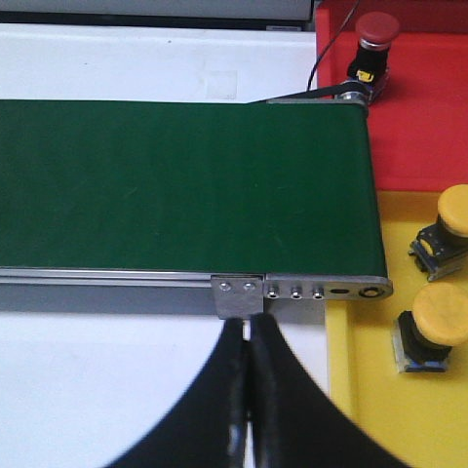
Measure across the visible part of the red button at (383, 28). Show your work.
Real size ~ 3.6 cm
Endpoints: (356, 28), (399, 28)
Apparent size = 399 - 356 = 43 px
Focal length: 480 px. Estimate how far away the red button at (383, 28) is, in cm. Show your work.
Distance from the camera = focal length * real size / apparent size = 480 * 3.6 / 43 = 40.2 cm
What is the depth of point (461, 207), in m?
0.314
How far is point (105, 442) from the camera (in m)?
0.315
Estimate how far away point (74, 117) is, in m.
0.372
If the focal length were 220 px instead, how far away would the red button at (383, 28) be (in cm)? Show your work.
Distance from the camera = focal length * real size / apparent size = 220 * 3.6 / 43 = 18.4 cm
